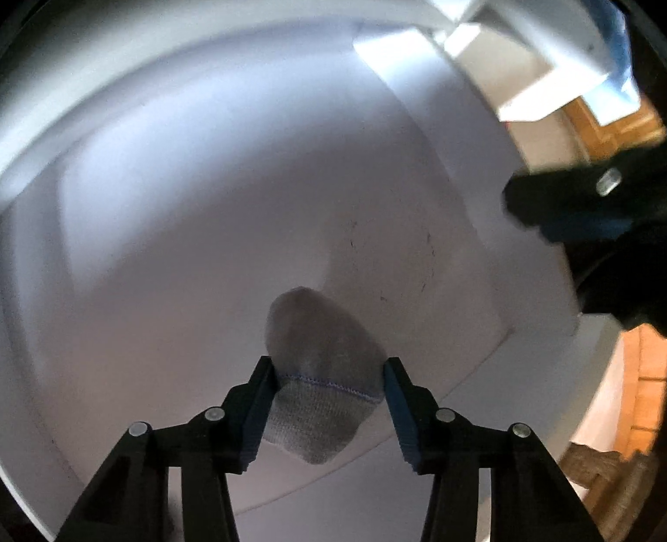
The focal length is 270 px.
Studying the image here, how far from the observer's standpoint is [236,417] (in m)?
0.070

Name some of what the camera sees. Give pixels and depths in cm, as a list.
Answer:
- shelf [200,206]: 17.9 cm
- grey sock [322,380]: 10.8 cm

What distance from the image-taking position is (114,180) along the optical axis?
159mm

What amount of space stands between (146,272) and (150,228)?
1.30 inches

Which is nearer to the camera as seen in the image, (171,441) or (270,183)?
(171,441)

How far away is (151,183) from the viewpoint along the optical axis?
16.9 centimetres

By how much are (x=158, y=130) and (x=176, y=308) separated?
15.7cm

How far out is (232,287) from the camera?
179 millimetres

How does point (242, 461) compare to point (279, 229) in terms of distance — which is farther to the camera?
point (279, 229)

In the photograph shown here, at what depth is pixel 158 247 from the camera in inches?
6.57

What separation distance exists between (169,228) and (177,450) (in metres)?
0.163

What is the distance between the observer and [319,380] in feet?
0.355

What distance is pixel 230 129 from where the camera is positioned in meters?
0.191

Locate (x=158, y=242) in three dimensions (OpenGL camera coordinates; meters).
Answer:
(-0.129, 0.023, -0.167)

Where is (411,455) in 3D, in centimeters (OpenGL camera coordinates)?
(2.3, -5.3, -6.2)

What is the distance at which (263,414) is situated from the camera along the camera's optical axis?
3.44 inches

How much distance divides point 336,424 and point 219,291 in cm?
12.1

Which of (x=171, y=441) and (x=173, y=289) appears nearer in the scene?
(x=171, y=441)
